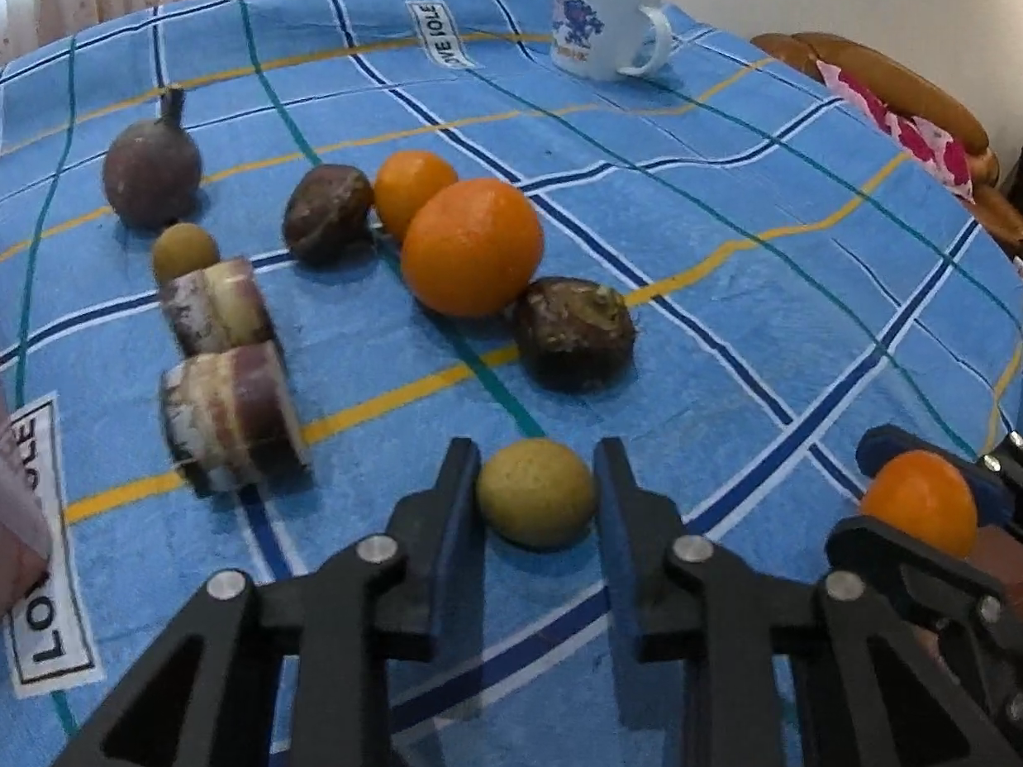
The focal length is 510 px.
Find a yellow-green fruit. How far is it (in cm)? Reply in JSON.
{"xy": [534, 490], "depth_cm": 10.3}
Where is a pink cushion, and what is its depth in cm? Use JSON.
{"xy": [933, 147], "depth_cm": 194.6}
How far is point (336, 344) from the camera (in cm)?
15.0
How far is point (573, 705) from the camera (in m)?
0.09
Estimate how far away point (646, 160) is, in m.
0.28
